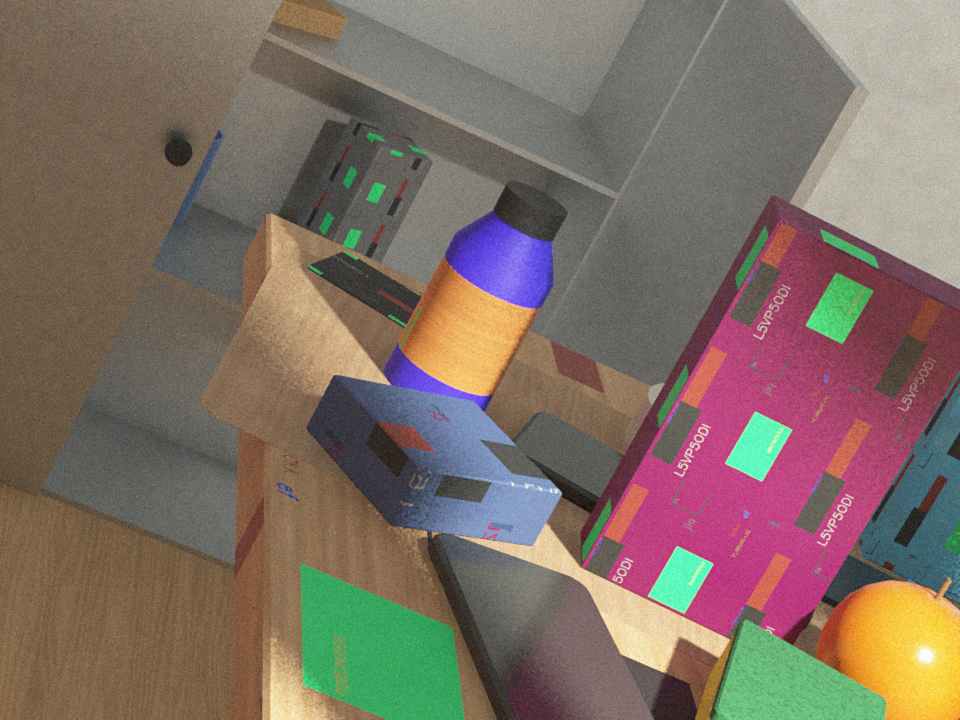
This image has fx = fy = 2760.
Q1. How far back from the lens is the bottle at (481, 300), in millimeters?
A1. 1199

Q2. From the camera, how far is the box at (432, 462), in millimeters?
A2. 1082

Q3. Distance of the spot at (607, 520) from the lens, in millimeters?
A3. 1130

